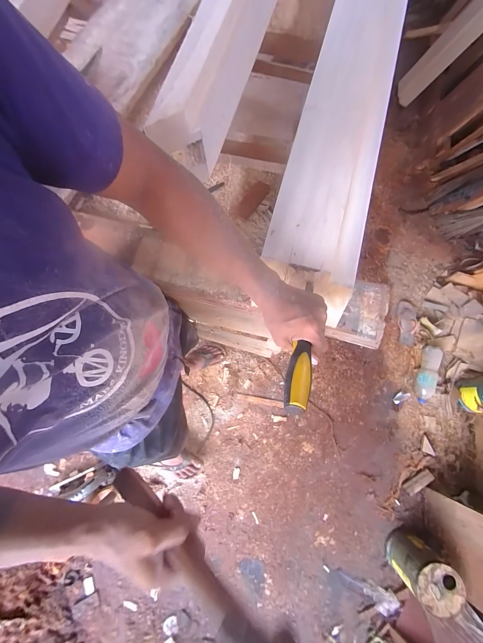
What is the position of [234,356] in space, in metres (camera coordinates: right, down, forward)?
(-0.035, 0.176, 1.269)

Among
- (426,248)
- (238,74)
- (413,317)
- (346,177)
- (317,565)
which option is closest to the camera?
(346,177)

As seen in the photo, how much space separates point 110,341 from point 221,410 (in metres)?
1.025

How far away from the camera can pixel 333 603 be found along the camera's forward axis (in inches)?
43.10

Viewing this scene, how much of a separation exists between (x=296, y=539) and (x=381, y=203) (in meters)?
1.819

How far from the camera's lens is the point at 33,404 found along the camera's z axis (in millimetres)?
229

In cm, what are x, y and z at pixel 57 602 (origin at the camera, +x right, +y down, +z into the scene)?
(-73.6, 112.7, 101.1)

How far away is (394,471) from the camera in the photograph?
1.168m

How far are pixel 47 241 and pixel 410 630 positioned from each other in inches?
68.22

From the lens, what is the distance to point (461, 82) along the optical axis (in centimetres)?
149.8

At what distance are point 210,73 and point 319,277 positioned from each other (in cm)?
43.4

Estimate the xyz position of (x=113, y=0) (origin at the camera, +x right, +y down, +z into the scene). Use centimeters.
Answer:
(-33.2, -83.4, 65.6)

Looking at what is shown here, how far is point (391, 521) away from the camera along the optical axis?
1121 mm

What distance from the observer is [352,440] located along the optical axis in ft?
3.915

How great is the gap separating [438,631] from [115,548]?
1495mm

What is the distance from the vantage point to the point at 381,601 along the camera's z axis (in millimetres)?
1058

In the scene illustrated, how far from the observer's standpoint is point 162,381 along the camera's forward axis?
0.504m

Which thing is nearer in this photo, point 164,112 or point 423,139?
point 164,112

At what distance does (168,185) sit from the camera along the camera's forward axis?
28.5 cm

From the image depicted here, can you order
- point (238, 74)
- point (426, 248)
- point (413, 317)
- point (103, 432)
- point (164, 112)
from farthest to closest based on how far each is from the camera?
1. point (426, 248)
2. point (413, 317)
3. point (238, 74)
4. point (164, 112)
5. point (103, 432)

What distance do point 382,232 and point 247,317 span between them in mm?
1435

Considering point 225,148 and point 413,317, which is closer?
point 225,148

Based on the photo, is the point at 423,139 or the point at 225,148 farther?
the point at 423,139
